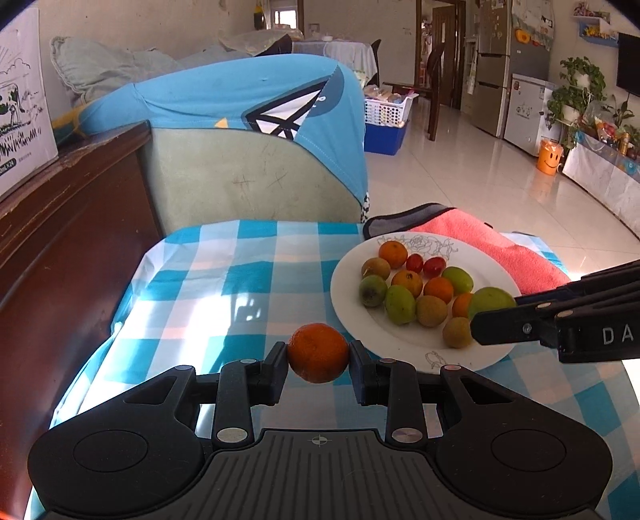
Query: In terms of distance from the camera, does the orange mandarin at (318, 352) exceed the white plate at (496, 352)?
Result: no
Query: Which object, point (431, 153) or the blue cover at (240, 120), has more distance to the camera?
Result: point (431, 153)
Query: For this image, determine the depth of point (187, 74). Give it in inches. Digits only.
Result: 11.5
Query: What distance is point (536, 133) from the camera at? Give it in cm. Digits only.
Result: 185.6
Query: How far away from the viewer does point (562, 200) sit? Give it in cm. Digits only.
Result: 137.3
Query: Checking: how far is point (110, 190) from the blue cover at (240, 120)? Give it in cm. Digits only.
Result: 18.1
